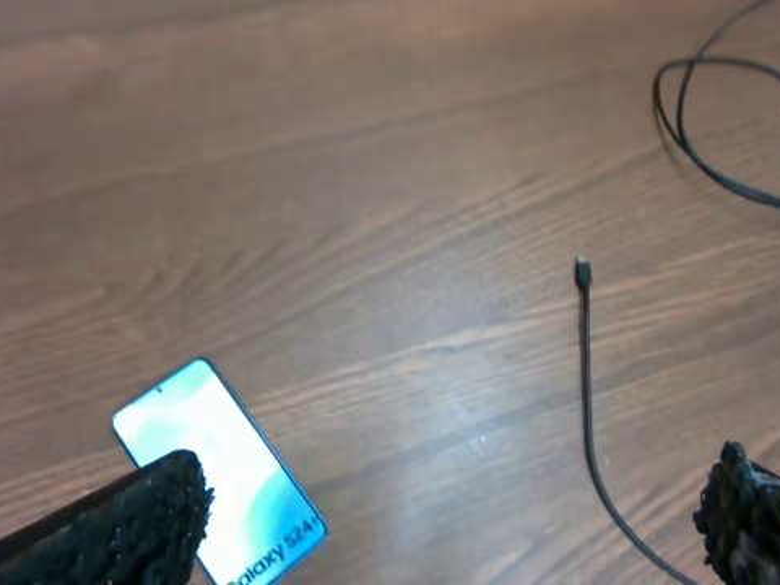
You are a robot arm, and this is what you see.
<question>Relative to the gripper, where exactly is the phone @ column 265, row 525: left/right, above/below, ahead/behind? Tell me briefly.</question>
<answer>Estimate: 13.2 cm left, 22.1 cm down and 17.5 cm forward.</answer>
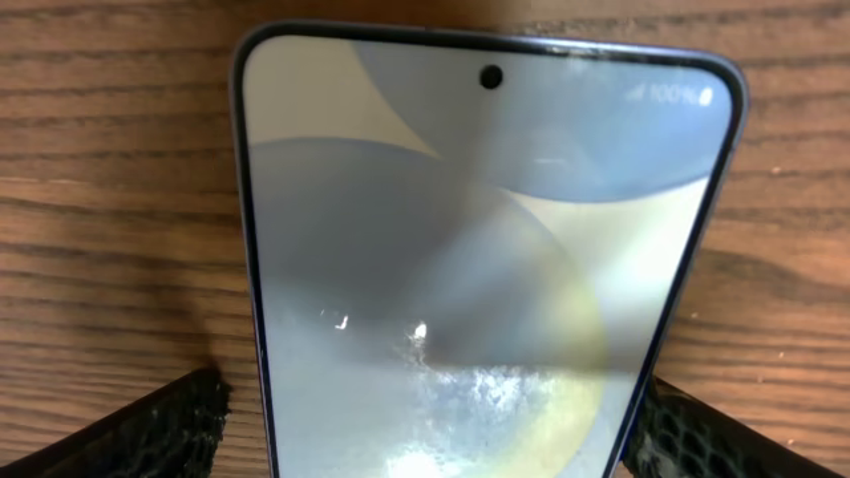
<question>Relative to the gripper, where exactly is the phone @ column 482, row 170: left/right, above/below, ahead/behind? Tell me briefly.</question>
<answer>Estimate: 1.0 cm right, 5.2 cm up and 0.3 cm back.</answer>
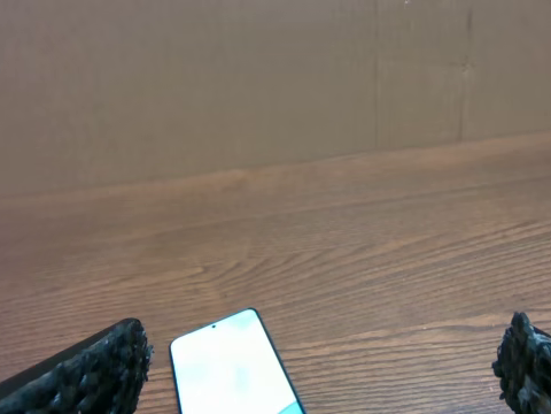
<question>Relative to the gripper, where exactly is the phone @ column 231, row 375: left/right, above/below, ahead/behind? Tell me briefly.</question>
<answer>Estimate: 7.1 cm left, 15.5 cm down and 11.7 cm forward.</answer>
